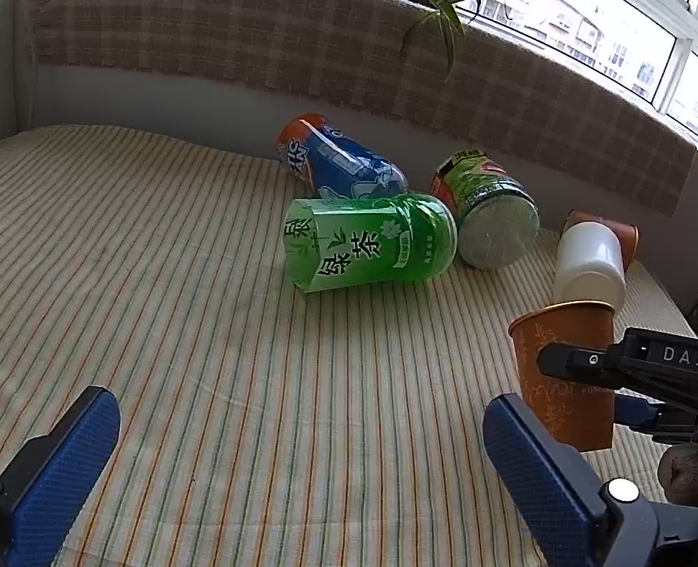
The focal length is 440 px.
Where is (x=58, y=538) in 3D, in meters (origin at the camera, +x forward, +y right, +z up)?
(0.063, -0.055, -0.052)

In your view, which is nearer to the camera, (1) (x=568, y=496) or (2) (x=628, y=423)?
(1) (x=568, y=496)

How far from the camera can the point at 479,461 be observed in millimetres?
245

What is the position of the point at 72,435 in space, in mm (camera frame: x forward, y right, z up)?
(76, -57, -33)

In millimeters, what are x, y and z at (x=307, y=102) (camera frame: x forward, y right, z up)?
(466, -43, 202)

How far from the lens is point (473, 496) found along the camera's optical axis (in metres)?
0.226

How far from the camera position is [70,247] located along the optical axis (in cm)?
27.2

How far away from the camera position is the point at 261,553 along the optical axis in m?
0.171

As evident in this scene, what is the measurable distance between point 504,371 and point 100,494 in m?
0.273

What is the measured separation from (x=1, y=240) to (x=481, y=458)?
1.186ft

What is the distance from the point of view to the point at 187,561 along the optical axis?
15.8cm

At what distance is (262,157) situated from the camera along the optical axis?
1.649ft

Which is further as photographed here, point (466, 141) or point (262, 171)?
point (466, 141)

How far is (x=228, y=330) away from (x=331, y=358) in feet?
0.217

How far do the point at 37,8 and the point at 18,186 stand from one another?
0.247m

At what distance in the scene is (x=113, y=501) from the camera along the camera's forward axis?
0.164 metres

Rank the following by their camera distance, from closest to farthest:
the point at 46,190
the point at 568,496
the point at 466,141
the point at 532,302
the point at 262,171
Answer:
the point at 568,496 → the point at 46,190 → the point at 532,302 → the point at 262,171 → the point at 466,141

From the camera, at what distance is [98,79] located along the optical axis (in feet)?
1.368

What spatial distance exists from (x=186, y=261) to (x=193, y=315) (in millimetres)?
52

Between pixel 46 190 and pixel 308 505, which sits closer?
pixel 308 505

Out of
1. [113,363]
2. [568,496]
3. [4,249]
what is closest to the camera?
[568,496]

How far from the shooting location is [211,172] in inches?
15.95

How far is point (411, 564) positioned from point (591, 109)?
54.6 centimetres
